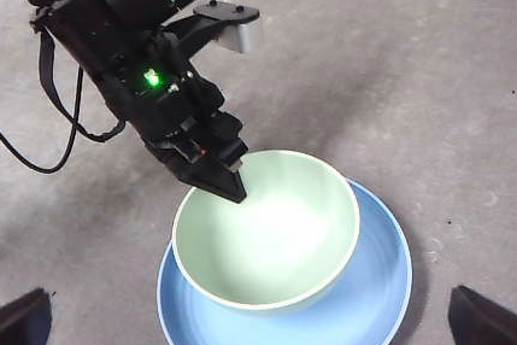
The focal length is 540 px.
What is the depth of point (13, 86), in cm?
70.5
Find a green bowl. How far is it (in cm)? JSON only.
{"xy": [262, 253], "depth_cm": 41.8}
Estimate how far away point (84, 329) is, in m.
0.459
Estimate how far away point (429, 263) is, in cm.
42.8
